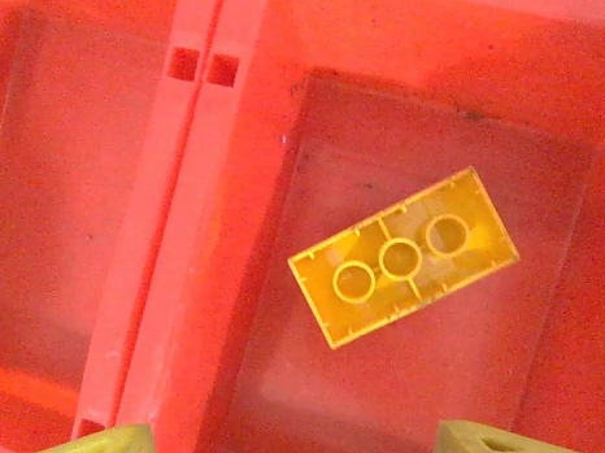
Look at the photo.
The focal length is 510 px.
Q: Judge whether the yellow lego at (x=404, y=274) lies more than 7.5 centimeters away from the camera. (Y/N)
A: Y
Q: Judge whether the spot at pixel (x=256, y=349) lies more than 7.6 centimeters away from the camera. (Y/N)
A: Y
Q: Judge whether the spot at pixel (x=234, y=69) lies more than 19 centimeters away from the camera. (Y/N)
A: N
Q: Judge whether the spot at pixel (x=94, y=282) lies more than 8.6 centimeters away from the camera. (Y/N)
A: Y
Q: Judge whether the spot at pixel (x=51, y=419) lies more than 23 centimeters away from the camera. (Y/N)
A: N
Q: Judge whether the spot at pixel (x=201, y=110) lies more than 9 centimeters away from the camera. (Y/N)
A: Y
